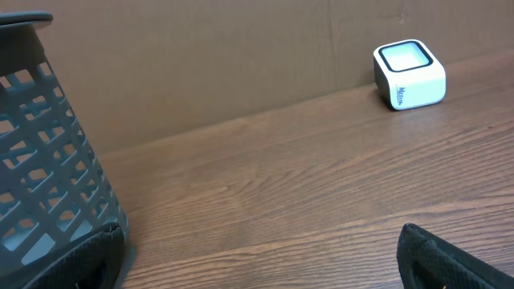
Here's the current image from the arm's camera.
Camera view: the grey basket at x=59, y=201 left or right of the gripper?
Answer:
left
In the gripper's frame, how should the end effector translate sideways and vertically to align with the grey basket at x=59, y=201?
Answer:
17.1 cm left and 7.0 cm down
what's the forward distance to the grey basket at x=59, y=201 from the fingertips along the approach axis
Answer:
approximately 10.7 cm
